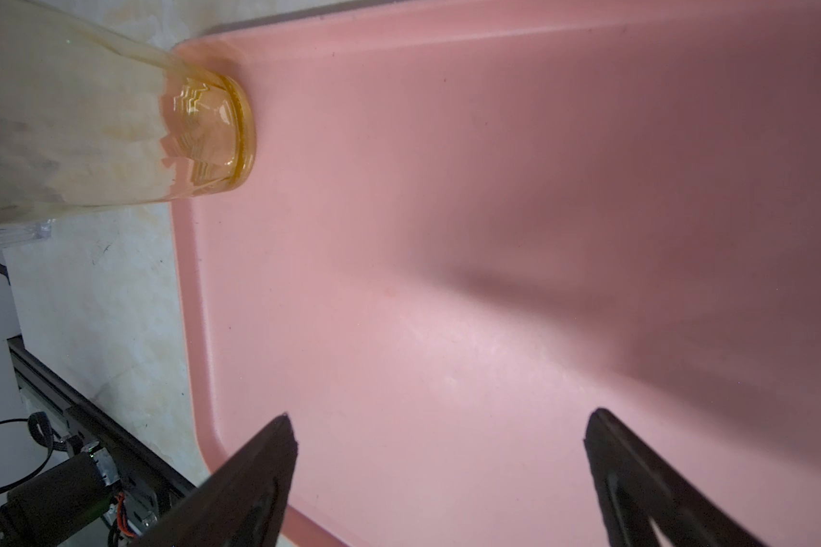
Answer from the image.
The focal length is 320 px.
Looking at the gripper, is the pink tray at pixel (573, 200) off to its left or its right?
right
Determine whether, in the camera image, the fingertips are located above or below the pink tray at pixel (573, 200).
below
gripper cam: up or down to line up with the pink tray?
up
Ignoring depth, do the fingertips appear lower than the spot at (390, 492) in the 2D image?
no
